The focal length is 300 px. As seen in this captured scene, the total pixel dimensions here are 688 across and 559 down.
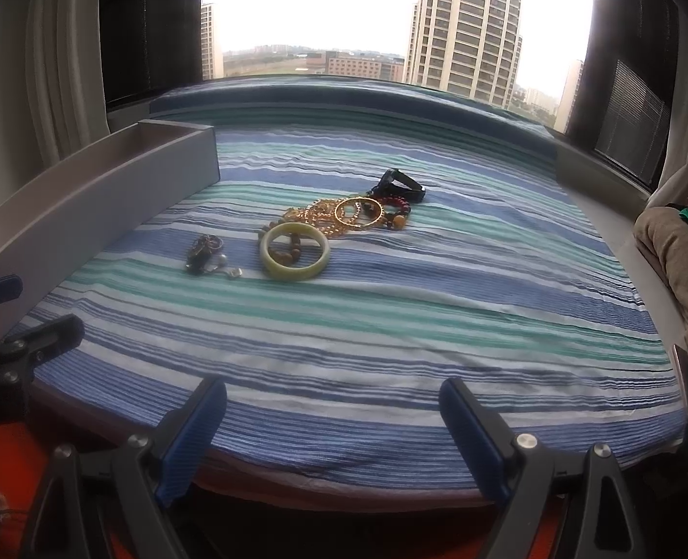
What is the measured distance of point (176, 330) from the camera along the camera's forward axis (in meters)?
0.216

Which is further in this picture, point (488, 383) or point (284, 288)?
point (284, 288)

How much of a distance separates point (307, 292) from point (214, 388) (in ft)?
0.553

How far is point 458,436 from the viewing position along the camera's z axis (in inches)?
3.54

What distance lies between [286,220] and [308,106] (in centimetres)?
50.8

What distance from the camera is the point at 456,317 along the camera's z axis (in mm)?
254

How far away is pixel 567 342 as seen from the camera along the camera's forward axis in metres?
0.241

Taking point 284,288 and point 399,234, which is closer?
point 284,288

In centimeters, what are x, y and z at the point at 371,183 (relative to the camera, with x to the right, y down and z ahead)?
(4.3, -14.5, 43.5)

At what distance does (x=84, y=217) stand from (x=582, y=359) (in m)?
0.577

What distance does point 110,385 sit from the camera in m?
0.168

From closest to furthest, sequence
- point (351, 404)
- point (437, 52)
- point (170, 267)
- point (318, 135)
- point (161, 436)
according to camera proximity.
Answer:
point (161, 436)
point (351, 404)
point (170, 267)
point (318, 135)
point (437, 52)

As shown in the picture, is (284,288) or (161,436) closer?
(161,436)

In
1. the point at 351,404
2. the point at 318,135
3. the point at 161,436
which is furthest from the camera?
the point at 318,135

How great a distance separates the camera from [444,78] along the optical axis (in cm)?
72.3

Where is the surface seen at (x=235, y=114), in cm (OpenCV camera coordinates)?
(-29.2, -45.8, 68.9)

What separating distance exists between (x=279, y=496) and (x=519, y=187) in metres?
0.649

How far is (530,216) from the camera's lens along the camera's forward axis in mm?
435

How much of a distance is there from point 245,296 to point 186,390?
9.9cm

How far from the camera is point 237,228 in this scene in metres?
0.326

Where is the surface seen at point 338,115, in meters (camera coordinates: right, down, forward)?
(-0.010, -0.424, 0.684)

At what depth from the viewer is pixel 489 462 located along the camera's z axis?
6.7 cm

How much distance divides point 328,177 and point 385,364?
322mm
